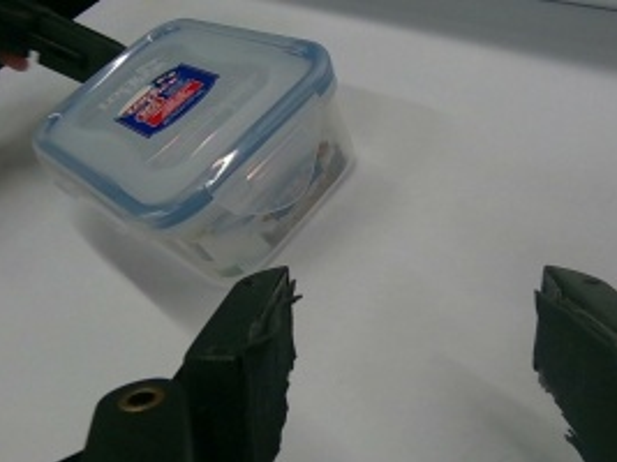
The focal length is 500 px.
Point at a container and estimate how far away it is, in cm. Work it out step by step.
Position in the image: (197, 128)
Edges: (124, 228), (295, 38)
Span in pixels = sqrt((295 - 124)^2 + (228 - 38)^2) = 256 px
Physical span ≈ 9.5 cm
Depth = focal length * physical span / span in pixels = 500 * 9.5 / 256 = 18.6 cm
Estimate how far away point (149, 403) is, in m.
0.066
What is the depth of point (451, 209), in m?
0.191
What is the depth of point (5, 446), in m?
0.191
